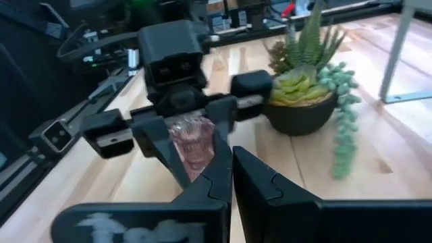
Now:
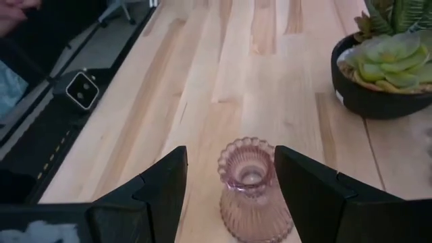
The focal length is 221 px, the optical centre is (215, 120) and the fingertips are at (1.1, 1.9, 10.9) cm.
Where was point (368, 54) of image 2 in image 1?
[275, 84]
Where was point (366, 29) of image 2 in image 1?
[278, 71]
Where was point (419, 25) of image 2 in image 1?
[302, 62]
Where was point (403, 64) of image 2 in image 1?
[294, 86]
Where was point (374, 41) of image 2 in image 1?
[280, 76]
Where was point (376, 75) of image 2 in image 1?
[279, 96]
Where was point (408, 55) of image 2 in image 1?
[298, 81]
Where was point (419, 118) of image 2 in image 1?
[328, 130]
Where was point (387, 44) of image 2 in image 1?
[285, 76]
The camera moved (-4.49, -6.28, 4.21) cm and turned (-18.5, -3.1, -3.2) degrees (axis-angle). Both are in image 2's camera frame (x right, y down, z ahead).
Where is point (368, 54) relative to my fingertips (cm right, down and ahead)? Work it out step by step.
Match in image 1: (275, 84)
Lens distortion: small
Corrected for the turn = (275, 84) rotated by (18.5, 3.1, 3.2) degrees = (300, 7)
Parallax in x = 300 - 368 = -68 px
Pixels from centre = 300 - 215 = 85 px
Depth = (focal length · move right - pixels from centre · move ahead) / parallax = (221 · (-4.49) - 85 · 4.21) / (-68) = (-992.29 - 357.85) / (-68) = -1350.14 / (-68) = 19.9 cm
Right of the camera ≈ 14.0 cm
Down from the camera ≈ -6.1 cm
Offset = (right, down, depth) - fingertips = (14.0, -6.1, 19.9) - (1.1, 1.9, 10.9) = (12.9, -8.0, 9.0) cm
Between the fingers? no
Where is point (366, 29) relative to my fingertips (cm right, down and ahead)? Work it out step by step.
Match in image 1: (278, 71)
Lens distortion: small
Corrected for the turn = (278, 71) rotated by (18.5, 3.1, 3.2) degrees = (306, -10)
Parallax in x = 306 - 366 = -60 px
Pixels from centre = 306 - 215 = 91 px
Depth = (focal length · move right - pixels from centre · move ahead) / parallax = (221 · (-4.49) - 91 · 4.21) / (-60) = (-992.29 - 383.11) / (-60) = -1375.4 / (-60) = 22.9 cm
Right of the camera ≈ 15.9 cm
Down from the camera ≈ -9.7 cm
Offset = (right, down, depth) - fingertips = (15.9, -9.7, 22.9) - (1.1, 1.9, 10.9) = (14.8, -11.6, 12.0) cm
Between the fingers? no
